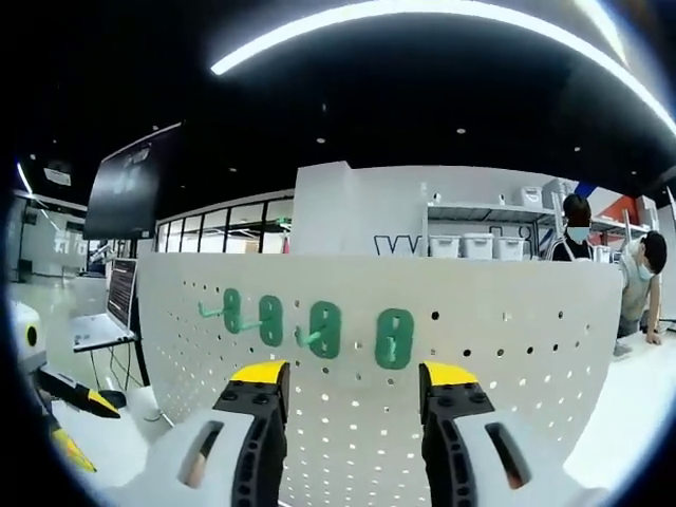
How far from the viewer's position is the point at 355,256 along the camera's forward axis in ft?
0.521

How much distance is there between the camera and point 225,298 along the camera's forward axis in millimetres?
198

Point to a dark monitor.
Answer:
(132,190)

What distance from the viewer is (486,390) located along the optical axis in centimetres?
12.0

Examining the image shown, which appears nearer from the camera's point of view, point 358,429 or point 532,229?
point 358,429

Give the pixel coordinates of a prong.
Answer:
(232, 312)

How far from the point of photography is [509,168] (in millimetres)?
2258

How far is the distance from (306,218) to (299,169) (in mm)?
789

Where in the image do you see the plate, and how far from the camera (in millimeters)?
(507, 327), 121 millimeters

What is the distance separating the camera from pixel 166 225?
185.90 inches

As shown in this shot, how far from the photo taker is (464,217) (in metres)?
2.113

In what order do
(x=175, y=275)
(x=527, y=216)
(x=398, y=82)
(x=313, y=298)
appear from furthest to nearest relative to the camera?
(x=527, y=216) > (x=398, y=82) > (x=175, y=275) > (x=313, y=298)

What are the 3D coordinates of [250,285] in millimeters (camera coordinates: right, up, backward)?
(-89, -23, -187)

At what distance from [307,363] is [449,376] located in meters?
0.115

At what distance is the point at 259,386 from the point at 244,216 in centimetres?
441.9

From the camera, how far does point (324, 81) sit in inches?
65.59

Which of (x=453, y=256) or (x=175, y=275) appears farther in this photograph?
(x=453, y=256)

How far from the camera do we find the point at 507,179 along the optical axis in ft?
7.088

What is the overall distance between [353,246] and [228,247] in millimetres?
2781

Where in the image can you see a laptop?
[95,330]

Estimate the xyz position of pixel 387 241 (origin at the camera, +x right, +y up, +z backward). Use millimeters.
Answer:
(436, 216, -2594)
